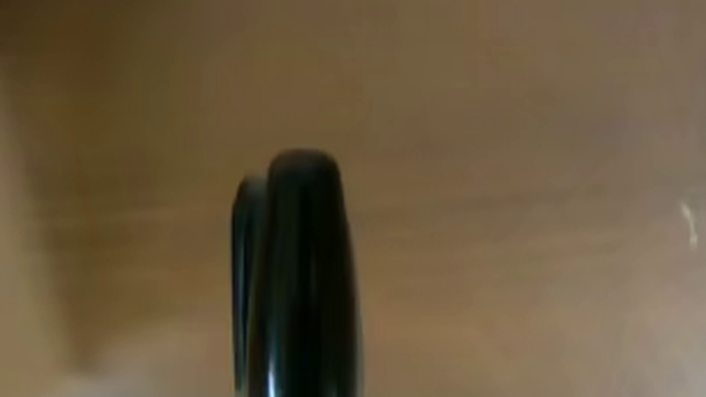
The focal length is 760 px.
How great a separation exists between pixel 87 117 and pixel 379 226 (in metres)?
0.117

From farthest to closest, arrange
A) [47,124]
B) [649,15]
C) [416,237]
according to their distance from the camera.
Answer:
[47,124] → [416,237] → [649,15]

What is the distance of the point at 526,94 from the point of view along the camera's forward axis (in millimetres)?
241

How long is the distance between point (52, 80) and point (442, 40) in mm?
145

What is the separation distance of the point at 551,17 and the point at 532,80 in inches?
0.75

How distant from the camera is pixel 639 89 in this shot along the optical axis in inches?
9.19

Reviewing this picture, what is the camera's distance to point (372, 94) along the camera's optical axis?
253 millimetres

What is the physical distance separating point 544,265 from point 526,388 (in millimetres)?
43

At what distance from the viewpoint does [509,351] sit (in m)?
0.253

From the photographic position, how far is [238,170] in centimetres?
26.7

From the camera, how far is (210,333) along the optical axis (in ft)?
0.915

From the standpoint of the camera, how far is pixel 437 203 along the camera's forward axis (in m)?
0.252

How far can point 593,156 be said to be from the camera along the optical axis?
239mm

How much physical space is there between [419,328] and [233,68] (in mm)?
110

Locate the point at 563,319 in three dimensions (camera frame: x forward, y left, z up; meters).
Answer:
(0.247, -0.068, -0.040)

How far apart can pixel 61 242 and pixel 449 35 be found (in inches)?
6.51

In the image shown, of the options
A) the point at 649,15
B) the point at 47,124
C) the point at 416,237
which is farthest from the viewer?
the point at 47,124

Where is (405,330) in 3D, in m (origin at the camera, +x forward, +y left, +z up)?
(0.261, -0.018, -0.046)

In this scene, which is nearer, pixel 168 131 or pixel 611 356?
pixel 611 356

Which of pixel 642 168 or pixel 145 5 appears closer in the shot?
pixel 642 168

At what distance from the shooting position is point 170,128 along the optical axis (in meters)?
0.271

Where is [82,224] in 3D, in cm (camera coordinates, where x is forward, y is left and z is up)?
(28.5, 10.4, -1.0)
